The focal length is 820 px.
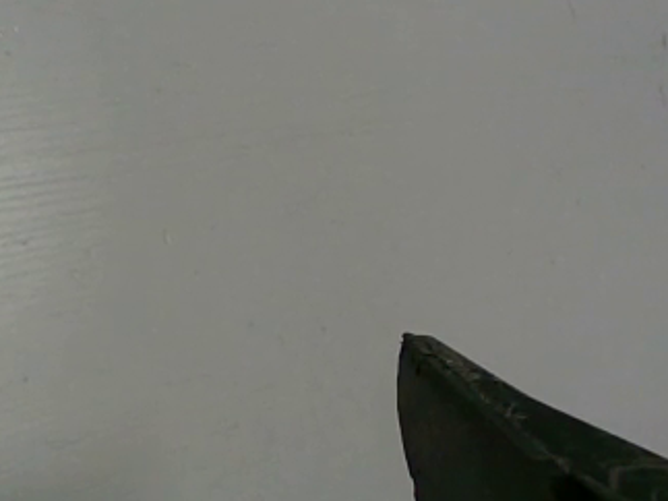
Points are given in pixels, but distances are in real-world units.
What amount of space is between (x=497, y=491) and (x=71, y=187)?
9.58 inches

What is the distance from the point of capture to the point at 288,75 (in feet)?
1.273

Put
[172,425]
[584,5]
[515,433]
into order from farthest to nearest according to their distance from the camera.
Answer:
1. [584,5]
2. [172,425]
3. [515,433]

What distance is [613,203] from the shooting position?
548 millimetres

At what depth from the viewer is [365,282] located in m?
0.400

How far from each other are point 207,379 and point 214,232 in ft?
0.206

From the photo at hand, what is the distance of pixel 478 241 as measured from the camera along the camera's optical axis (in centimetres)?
45.9

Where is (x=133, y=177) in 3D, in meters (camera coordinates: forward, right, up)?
(0.325, -0.082, 0.030)

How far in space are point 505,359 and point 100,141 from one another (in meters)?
0.254

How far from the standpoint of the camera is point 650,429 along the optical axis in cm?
53.6

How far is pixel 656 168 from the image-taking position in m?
0.588

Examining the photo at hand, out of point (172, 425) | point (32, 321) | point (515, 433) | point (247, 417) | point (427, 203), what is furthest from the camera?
point (427, 203)

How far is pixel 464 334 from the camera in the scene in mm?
440

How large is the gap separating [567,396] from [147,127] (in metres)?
0.293

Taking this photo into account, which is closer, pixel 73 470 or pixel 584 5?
pixel 73 470

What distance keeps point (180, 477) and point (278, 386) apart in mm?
61

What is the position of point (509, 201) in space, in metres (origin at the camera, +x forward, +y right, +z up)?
(0.481, 0.097, 0.027)

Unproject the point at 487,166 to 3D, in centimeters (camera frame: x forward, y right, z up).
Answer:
(47.2, 8.3, 4.6)

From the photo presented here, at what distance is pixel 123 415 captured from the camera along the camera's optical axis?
307 millimetres

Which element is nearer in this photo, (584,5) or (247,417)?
(247,417)

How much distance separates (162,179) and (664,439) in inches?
14.88

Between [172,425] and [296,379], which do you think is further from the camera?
[296,379]

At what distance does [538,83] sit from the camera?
51.6 centimetres
